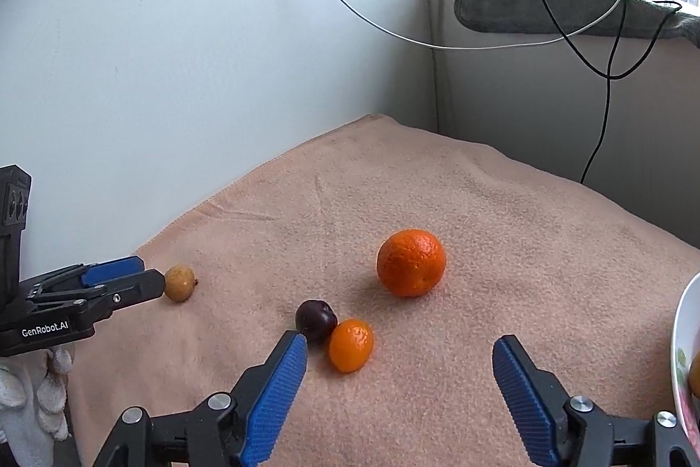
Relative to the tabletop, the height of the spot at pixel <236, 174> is 16 millimetres.
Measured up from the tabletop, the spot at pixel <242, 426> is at 86 millimetres.
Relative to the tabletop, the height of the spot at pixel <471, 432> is 0 millimetres.
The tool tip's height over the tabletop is 38 millimetres.
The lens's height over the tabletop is 155 millimetres.
